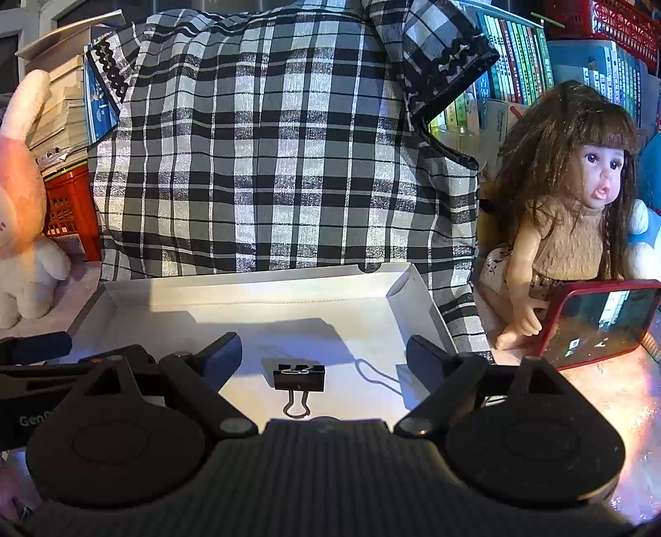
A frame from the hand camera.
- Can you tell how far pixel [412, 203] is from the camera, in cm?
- 26.6 centimeters.
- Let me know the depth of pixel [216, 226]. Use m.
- I'd say 0.258 meters.
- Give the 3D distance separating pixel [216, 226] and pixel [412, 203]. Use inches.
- About 6.9 inches, straight-line.
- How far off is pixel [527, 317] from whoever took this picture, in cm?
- 19.3 centimeters.
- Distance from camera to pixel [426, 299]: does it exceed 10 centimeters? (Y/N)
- Y.
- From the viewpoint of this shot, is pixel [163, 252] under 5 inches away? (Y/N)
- N.
